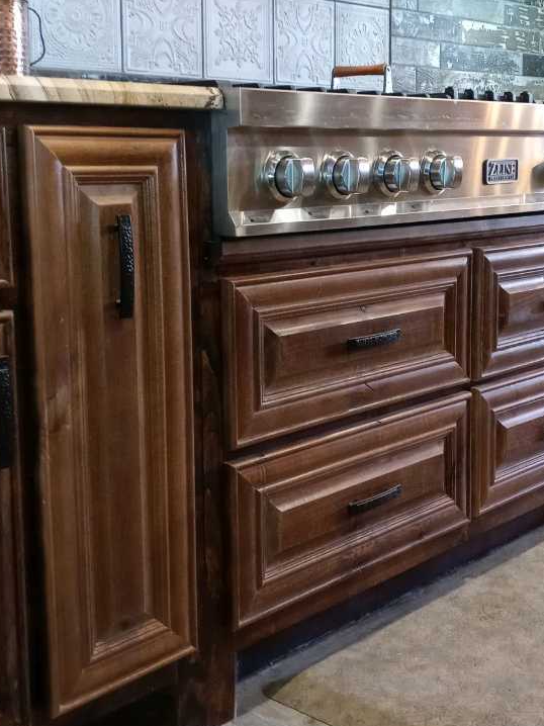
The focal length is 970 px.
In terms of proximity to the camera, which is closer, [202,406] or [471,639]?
[202,406]

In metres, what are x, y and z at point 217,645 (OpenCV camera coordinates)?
(-0.07, 0.38, 1.35)

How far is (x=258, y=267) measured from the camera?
1293 millimetres

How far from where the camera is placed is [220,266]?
1.26 m

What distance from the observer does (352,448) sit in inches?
57.1

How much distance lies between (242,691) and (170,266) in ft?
2.25

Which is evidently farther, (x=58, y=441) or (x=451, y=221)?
(x=451, y=221)

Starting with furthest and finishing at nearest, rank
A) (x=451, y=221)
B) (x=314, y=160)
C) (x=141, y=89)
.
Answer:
(x=451, y=221)
(x=314, y=160)
(x=141, y=89)

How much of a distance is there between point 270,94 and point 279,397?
409 mm

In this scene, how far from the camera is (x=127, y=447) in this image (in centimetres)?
118

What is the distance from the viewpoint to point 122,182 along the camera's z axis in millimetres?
1116

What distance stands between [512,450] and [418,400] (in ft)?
0.99

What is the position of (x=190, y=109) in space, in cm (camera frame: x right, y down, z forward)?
(-10, -31, 118)

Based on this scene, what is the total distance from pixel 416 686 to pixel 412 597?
30 cm

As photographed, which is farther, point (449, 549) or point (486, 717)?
point (449, 549)

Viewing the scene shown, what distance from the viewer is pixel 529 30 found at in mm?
2583

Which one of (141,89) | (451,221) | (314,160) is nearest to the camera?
(141,89)

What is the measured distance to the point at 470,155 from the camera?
155 cm

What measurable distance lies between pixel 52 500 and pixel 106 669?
0.23 meters

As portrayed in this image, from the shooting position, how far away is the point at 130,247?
1.13 metres

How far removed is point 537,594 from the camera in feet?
5.75

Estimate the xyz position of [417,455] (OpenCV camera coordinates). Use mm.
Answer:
(236, 149, 1577)

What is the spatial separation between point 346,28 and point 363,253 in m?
0.91
